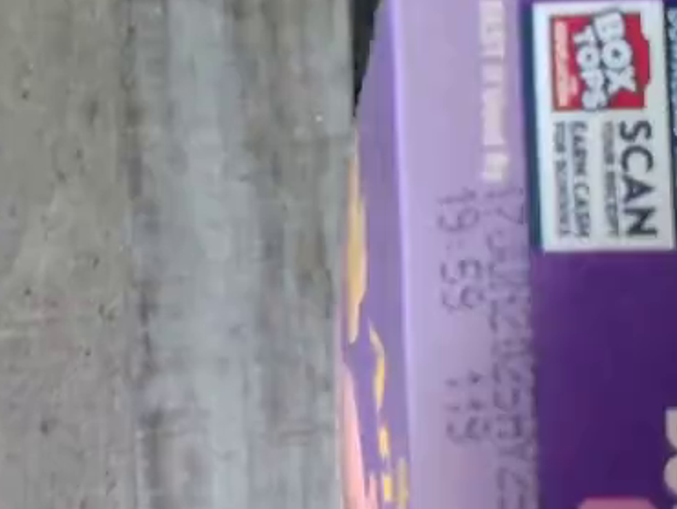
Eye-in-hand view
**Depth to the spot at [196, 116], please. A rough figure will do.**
40 centimetres.

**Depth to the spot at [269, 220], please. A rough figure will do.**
40 centimetres.

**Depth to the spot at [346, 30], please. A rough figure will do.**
40 centimetres.

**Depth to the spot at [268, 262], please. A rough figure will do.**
40 centimetres.

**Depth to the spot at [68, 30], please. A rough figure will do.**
40 centimetres.

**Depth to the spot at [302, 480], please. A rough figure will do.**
39 centimetres.

